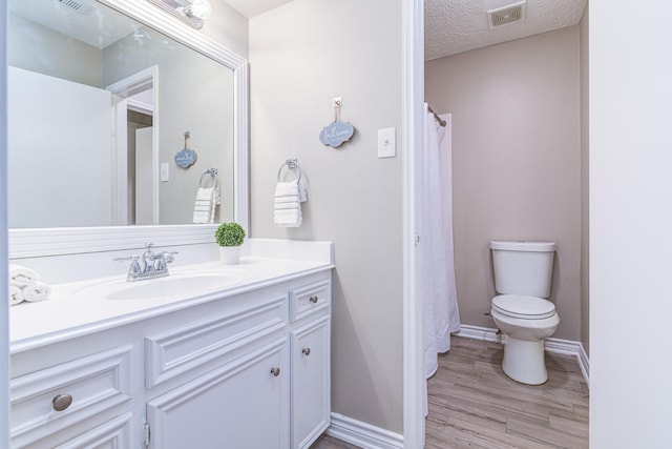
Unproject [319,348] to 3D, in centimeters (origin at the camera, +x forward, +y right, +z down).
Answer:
(138, -7, 55)

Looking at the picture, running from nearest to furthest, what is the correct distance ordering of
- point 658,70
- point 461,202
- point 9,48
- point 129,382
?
point 658,70 < point 129,382 < point 9,48 < point 461,202

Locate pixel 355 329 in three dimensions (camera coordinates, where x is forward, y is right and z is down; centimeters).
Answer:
(145, 9, 49)

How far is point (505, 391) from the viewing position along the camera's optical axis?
6.01 ft

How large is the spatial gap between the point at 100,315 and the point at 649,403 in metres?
1.05

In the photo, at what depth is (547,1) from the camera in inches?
76.8

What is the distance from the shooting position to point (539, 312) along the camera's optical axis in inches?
72.8

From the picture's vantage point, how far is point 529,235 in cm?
237

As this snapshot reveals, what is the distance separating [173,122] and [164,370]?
116 centimetres

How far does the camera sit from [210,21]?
5.20ft

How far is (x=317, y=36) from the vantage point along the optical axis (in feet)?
5.03

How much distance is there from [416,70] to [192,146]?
1.12 meters

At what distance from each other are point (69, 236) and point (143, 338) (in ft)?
2.09

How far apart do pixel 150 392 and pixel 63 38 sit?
1266 mm

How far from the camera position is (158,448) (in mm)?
772

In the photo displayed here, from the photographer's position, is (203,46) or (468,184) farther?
(468,184)

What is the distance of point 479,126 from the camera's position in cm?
254

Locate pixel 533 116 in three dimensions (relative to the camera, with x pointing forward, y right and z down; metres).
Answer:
(2.35, 1.50, -0.82)

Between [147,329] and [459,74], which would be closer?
[147,329]

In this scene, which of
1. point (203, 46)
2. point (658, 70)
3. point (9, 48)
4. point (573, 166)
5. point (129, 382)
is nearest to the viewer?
point (658, 70)

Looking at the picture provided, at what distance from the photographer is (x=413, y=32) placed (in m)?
1.28

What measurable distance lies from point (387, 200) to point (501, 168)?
1.59m
